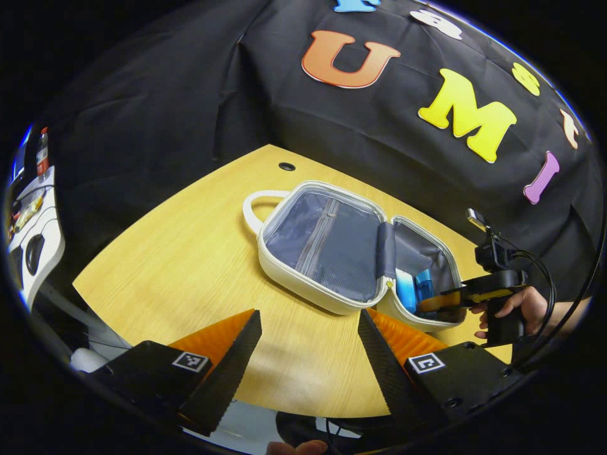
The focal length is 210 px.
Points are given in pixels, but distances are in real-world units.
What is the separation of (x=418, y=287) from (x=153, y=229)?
542 millimetres

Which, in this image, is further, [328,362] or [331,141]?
[331,141]

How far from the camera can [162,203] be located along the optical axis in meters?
0.31

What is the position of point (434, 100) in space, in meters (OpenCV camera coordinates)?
(0.397, -0.459, 0.400)

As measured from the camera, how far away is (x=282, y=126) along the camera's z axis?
622 mm

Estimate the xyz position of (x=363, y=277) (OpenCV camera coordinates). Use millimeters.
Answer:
(94, 91, 298)

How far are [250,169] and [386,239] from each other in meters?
0.39

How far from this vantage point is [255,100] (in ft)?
1.83

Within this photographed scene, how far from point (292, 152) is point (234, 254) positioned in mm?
520

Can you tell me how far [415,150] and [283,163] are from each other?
431mm

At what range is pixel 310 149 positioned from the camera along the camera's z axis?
25.81 inches

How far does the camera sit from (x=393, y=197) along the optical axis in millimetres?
679

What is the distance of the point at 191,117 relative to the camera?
1.593 feet

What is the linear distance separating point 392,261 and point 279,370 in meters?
0.27

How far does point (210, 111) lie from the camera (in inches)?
20.55

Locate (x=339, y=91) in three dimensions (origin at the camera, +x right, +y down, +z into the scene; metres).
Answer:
(0.104, -0.491, 0.489)

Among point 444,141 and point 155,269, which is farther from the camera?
point 444,141

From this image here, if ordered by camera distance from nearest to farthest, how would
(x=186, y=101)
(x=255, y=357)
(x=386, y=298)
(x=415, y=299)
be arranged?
(x=255, y=357)
(x=386, y=298)
(x=415, y=299)
(x=186, y=101)

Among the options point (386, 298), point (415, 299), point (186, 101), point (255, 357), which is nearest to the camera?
point (255, 357)

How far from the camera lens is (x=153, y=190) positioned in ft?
1.84

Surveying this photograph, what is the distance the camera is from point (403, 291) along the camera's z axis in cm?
34.4

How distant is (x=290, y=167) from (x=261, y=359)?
0.55 meters
